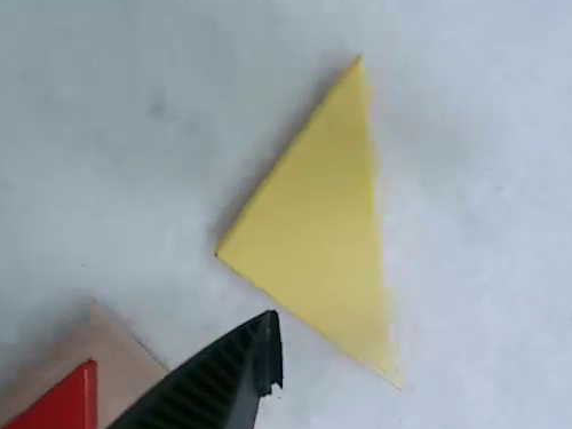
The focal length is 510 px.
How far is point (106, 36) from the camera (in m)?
0.144
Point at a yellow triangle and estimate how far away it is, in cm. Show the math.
Location: (303, 239)
Endpoints: (223, 239), (377, 222)
Span in the image = √((377 − 223)² + (239 − 222)²) = 155 px
Actual span ≈ 4.9 cm
Depth = focal length × actual span ÷ span in the image = 510 × 4.9 ÷ 155 = 16.1 cm
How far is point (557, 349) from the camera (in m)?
0.175
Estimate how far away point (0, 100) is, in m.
0.149
